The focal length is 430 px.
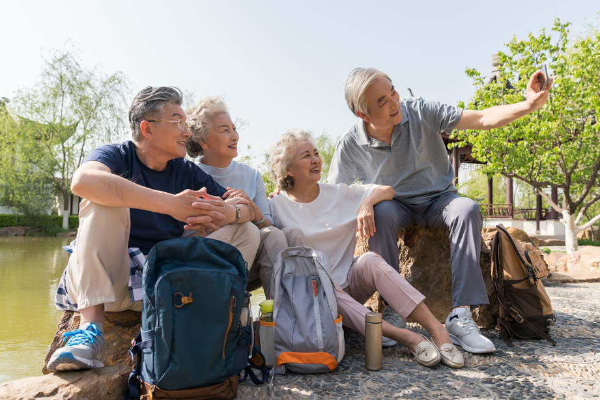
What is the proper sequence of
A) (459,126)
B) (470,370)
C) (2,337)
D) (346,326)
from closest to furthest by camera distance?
(470,370), (346,326), (459,126), (2,337)

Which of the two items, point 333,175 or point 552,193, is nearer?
point 333,175

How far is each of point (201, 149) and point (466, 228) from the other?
1.80 meters

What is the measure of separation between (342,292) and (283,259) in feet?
1.34

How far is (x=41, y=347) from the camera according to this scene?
132 inches

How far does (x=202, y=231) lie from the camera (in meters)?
2.06

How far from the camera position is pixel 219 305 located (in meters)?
1.66

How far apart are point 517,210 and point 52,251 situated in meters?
20.3

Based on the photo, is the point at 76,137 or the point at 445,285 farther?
the point at 76,137

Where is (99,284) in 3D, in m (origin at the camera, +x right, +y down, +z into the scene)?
(-0.83, 0.35, 1.78)

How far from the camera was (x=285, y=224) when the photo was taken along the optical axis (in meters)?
2.63

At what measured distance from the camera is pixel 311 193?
2.75 metres

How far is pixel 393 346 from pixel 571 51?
11.9 metres

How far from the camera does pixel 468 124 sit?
2798mm

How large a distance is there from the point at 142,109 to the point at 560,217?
20.0 metres

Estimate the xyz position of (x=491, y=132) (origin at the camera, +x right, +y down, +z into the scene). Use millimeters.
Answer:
(4770, -1677, 10501)

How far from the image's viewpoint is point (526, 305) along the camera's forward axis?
256 centimetres

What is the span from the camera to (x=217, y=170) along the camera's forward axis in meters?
2.84

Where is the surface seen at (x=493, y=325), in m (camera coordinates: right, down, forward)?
(1.30, 0.84, 2.82)

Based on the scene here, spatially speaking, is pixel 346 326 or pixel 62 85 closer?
pixel 346 326

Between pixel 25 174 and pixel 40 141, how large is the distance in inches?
59.1

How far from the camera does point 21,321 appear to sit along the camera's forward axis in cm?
418

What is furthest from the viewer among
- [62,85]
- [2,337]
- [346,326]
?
[62,85]
